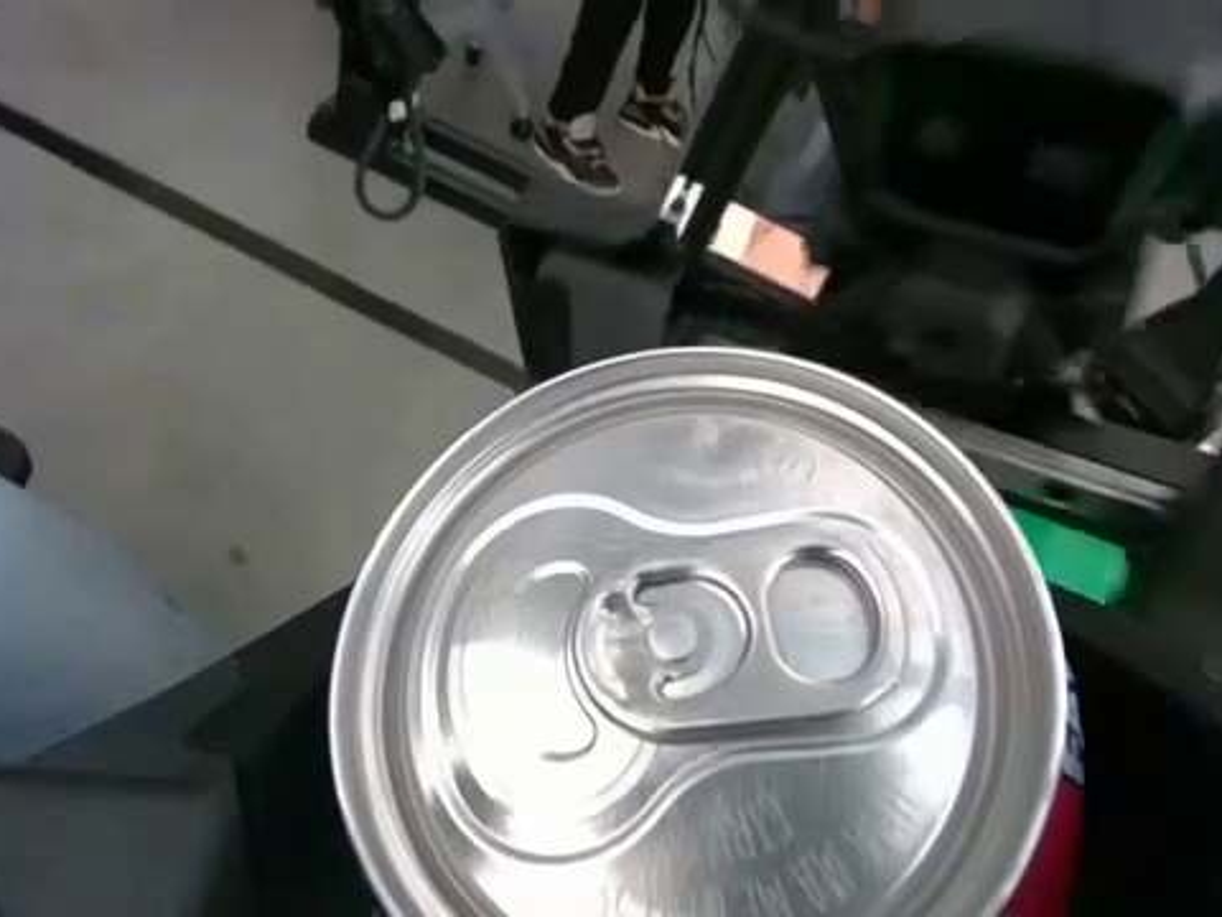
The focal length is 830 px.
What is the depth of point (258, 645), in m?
0.076
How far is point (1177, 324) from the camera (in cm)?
52.1
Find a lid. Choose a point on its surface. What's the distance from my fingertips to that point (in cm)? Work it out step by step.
Where the fingertips would meet: pixel (712, 596), depth ≈ 10.9 cm
Lid: pixel (701, 676), depth ≈ 7.0 cm
Ahead = object depth - fingertip depth = 7.0 - 10.9 = -3.9 cm
Right of the fingertips ≈ -0.5 cm
Down from the fingertips ≈ 0.0 cm
Straight-line distance = √(ahead² + right² + down²) = √((-3.9)² + (-0.5)² + 0.0²) = 3.9 cm
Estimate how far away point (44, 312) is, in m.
1.442
